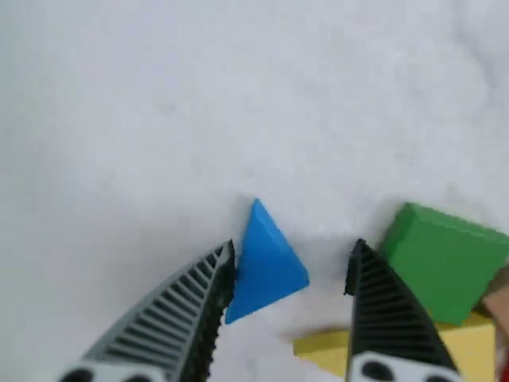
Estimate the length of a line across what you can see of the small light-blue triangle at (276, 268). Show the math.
Physical size ≈ 2.3 cm
Edge pixels: (238, 260), (308, 276)
Size in the image = sqrt((308 - 238)^2 + (276 - 260)^2) = 72 px
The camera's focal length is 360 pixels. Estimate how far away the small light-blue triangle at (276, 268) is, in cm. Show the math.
Distance from the camera = focal length * physical size / size in the image = 360 * 2.3 / 72 = 11.5 cm
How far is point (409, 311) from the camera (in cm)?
8.8
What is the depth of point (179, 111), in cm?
10.6
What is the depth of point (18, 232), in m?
0.123
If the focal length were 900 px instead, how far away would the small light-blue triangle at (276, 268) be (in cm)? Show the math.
Distance from the camera = focal length * physical size / size in the image = 900 * 2.3 / 72 = 28.8 cm
